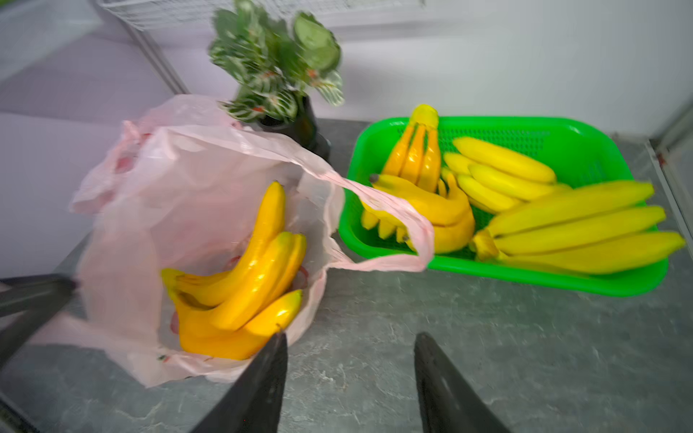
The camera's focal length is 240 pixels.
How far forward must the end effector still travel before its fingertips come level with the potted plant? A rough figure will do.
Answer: 28 cm
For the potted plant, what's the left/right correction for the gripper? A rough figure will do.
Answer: left 9 cm
